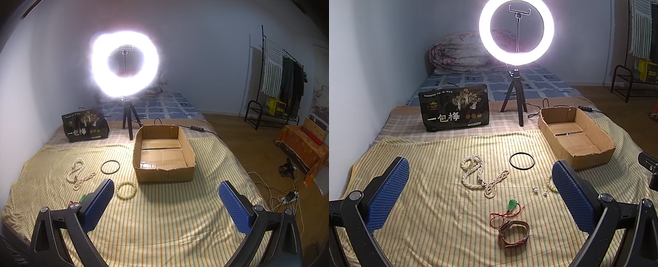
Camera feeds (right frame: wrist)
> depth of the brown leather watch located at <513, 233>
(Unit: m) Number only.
0.30
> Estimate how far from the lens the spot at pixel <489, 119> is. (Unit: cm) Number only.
66
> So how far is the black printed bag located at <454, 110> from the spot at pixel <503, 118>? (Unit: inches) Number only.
8
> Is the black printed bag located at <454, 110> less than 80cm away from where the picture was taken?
yes
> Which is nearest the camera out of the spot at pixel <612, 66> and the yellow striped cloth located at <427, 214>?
yellow striped cloth located at <427, 214>
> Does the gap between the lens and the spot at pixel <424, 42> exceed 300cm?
no
